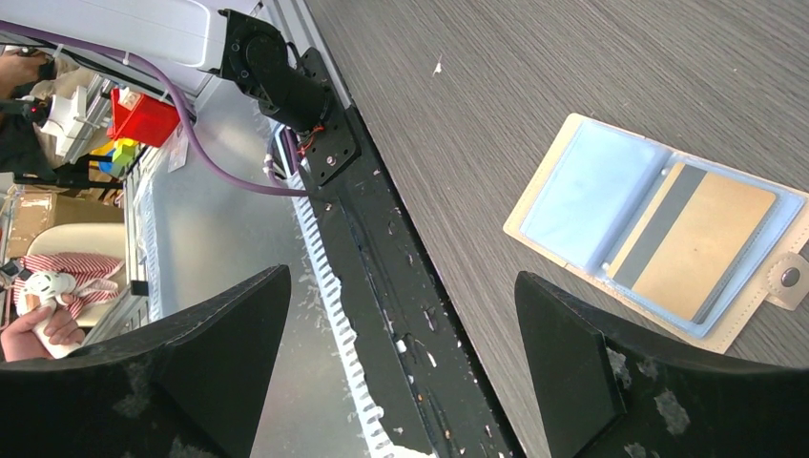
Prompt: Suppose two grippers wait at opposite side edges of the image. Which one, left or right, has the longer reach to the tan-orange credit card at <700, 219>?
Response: Left

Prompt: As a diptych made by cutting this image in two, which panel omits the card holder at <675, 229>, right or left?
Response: Left

